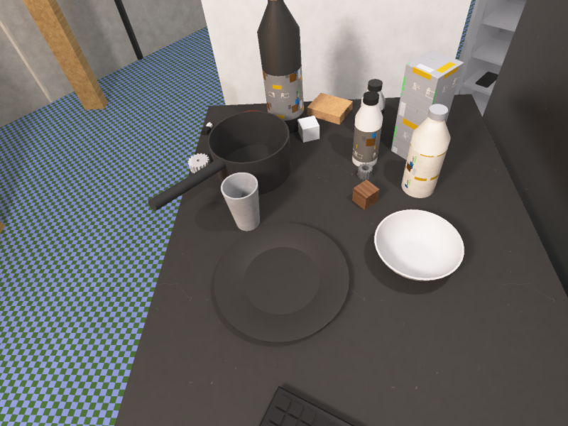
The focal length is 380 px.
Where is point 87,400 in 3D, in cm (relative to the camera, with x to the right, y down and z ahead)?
(-73.1, 69.9, 140.8)

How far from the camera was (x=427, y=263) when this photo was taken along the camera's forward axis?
0.659 metres

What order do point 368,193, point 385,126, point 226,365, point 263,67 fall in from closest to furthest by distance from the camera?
point 226,365 → point 368,193 → point 263,67 → point 385,126

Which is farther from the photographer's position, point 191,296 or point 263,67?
point 263,67

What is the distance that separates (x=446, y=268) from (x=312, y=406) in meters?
0.312

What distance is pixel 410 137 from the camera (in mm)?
788

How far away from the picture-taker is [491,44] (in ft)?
6.848

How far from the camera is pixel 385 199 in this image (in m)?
0.767

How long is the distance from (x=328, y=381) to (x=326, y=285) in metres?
0.153

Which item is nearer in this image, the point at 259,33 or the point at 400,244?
the point at 400,244

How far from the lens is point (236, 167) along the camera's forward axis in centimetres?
74.1

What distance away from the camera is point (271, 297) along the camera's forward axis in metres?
0.643

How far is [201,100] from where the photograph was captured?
2.630 m

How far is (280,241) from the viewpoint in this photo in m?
0.712

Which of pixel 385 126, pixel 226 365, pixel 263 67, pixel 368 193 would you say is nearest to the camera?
pixel 226 365

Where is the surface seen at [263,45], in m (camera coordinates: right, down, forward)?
(-0.041, -0.340, 0.771)

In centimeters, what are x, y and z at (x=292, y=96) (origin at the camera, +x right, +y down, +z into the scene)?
(1.8, -26.1, 85.2)

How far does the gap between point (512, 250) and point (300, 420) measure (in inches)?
18.28

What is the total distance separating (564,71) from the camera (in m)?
0.686

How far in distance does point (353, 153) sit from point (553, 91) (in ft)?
1.280

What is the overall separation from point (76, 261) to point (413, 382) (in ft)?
5.738

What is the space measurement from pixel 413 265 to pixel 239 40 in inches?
32.18

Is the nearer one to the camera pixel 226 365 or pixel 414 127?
pixel 226 365
